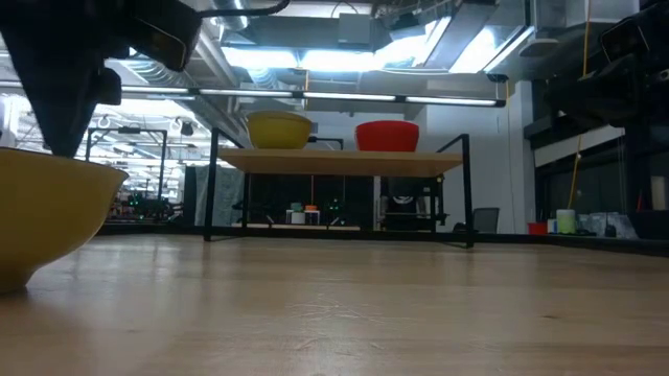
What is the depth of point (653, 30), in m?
0.337
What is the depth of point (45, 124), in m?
0.207
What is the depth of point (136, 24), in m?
0.254
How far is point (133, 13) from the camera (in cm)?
24.3
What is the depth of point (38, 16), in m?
0.193
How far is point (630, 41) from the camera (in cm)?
35.5
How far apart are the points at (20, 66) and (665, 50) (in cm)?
53.2
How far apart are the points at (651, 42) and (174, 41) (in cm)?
44.7
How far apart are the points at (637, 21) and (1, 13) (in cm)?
51.4
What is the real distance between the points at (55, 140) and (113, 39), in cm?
7.3
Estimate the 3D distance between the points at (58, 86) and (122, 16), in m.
0.076
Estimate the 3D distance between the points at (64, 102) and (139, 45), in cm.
9.2
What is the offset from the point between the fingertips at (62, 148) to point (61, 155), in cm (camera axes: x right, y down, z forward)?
-0.8, 0.3, 0.9
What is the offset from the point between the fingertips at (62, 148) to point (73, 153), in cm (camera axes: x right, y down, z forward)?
-0.3, 0.1, 1.3
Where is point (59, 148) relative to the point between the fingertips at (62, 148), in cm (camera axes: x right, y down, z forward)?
-1.0, -0.1, 1.0
